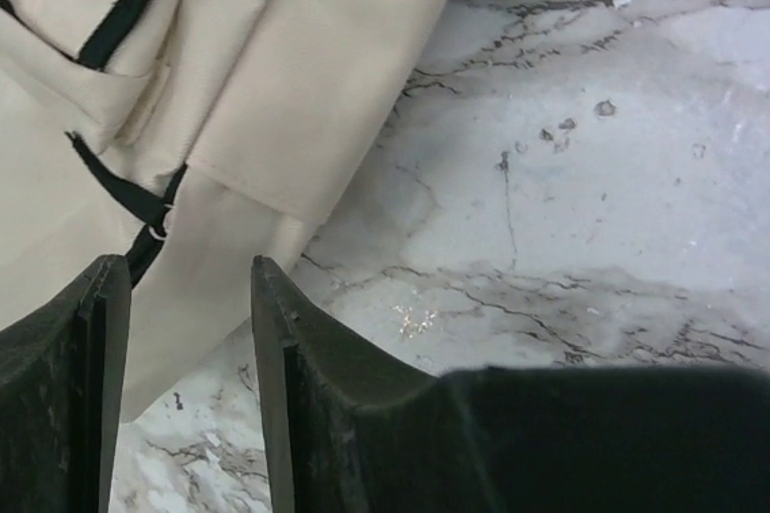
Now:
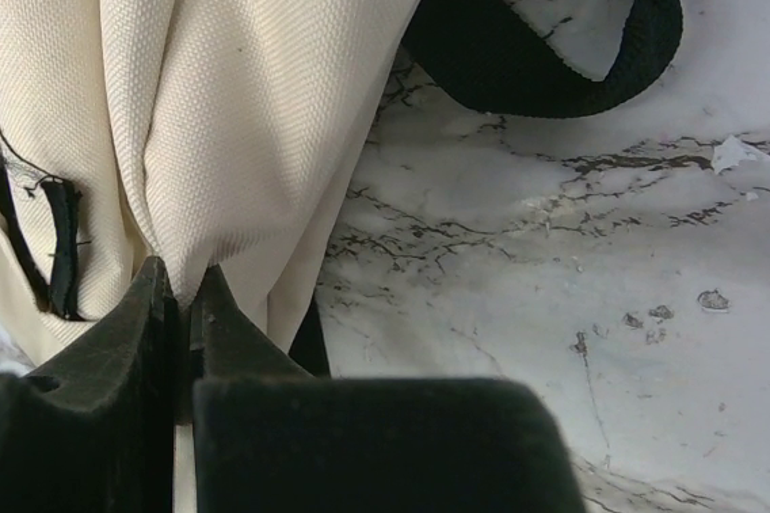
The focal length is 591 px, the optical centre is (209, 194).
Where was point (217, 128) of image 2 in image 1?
out of view
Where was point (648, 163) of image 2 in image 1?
[570, 5]
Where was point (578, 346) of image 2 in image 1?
[501, 164]
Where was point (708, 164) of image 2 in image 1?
[611, 3]
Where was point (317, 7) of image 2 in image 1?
out of view
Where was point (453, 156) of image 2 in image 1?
hidden
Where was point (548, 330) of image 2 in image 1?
[479, 154]
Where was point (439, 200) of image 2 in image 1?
hidden
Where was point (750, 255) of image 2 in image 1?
[632, 70]
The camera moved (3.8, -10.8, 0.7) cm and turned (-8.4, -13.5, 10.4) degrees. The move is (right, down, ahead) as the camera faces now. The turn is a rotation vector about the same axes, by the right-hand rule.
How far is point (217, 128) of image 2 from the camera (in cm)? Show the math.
In image 1: out of view, so can't triangulate
Depth by eye ≈ 13.1 cm
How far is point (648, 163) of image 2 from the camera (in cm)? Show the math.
In image 1: (570, 5)
Lens distortion: small
Corrected for the turn = (570, 5) rotated by (8.4, 13.5, -10.4) degrees = (774, -245)
Shift in y = -245 - 163 = -408 px
Pixels from centre = -245 - 194 = -439 px
Depth = (focal length × move down - pixels from centre × move ahead) / shift = (591 × (-10.8) - (-439) × 0.7) / (-408) = (-6382.8 - (-307.3)) / (-408) = -6075.5 / (-408) = 14.9 cm
